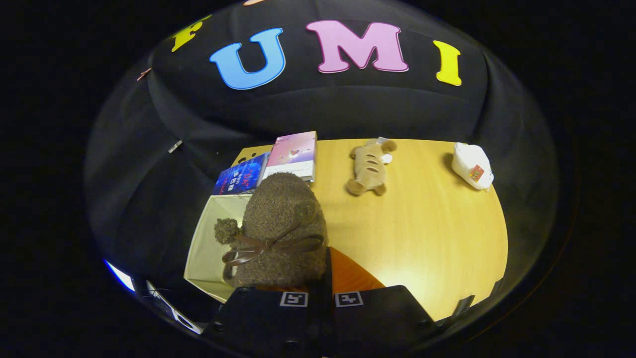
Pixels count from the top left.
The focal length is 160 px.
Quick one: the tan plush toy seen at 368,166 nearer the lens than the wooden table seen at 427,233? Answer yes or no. no
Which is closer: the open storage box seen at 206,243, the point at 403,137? the open storage box seen at 206,243
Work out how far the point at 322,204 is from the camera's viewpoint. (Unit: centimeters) 48.8 centimeters
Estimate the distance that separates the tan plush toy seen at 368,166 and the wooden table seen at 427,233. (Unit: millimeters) 278 millimeters
